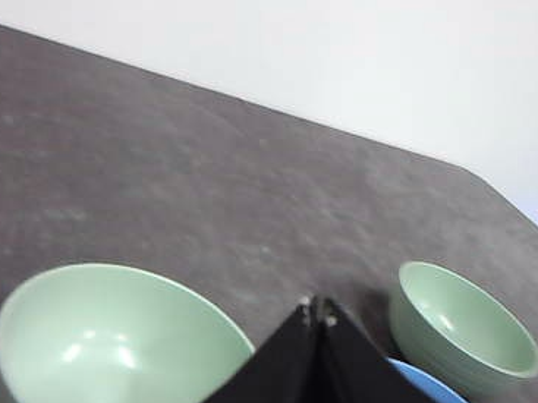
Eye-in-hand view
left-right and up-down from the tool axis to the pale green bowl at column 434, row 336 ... 8.9 centimetres right / 21.4 centimetres down
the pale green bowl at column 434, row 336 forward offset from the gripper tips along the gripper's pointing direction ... 32.2 centimetres
